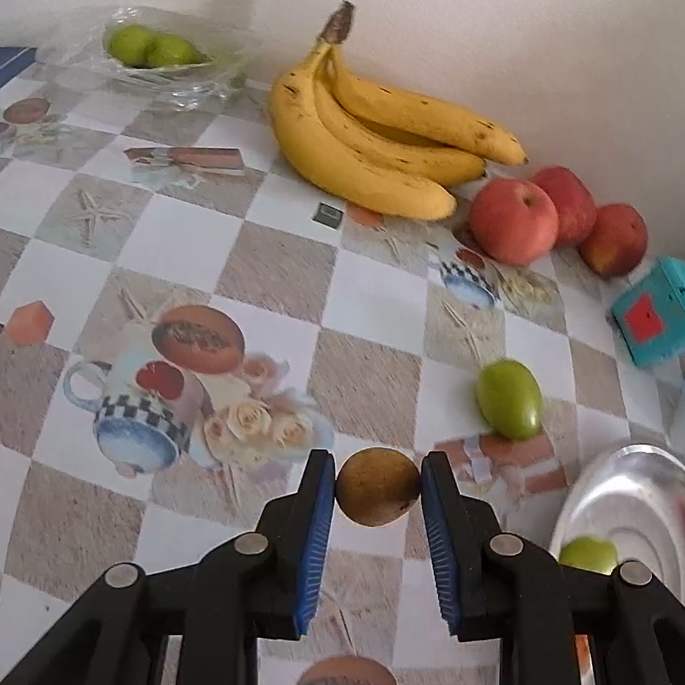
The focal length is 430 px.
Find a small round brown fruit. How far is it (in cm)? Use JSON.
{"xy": [377, 487], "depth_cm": 11.9}
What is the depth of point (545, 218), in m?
0.314
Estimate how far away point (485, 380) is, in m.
0.255
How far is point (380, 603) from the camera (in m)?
0.195
